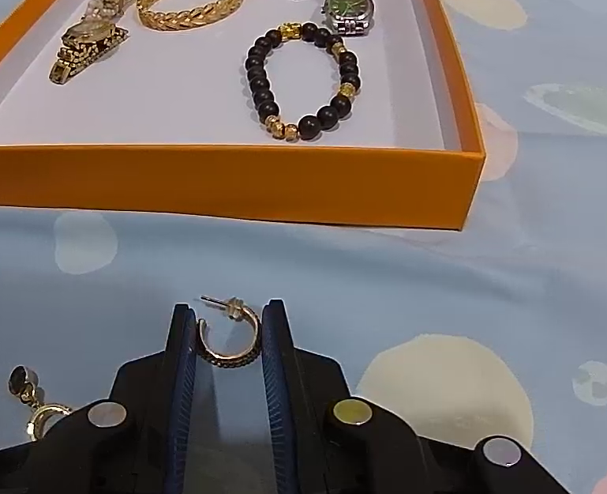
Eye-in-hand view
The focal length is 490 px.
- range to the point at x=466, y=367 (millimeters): 123
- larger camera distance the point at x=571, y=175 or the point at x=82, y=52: point at x=82, y=52
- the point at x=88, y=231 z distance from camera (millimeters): 152
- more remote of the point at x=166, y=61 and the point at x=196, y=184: point at x=166, y=61
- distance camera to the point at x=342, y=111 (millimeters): 175
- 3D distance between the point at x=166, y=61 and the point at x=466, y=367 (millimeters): 181
